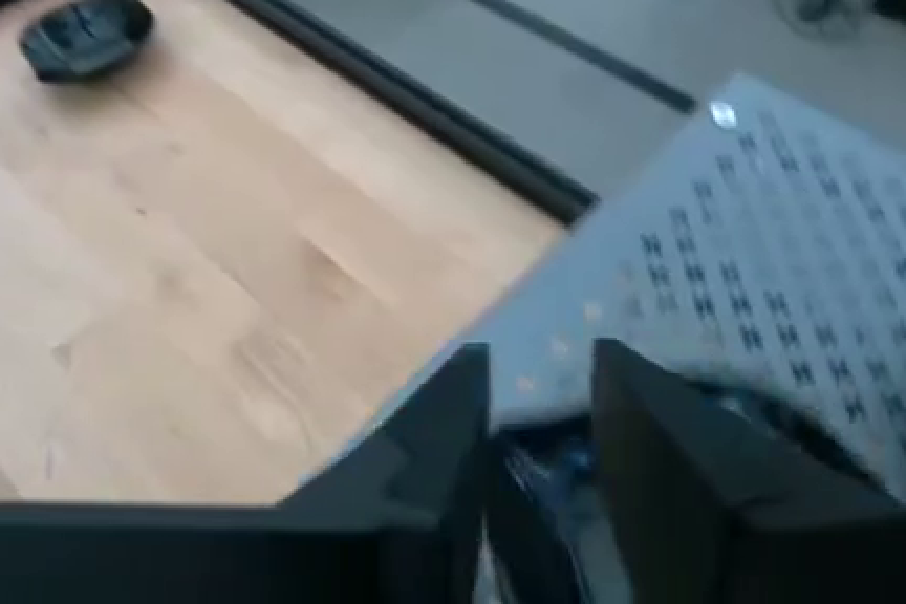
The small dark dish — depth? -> 0.470 meters.
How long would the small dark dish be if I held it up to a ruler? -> 0.088 meters.
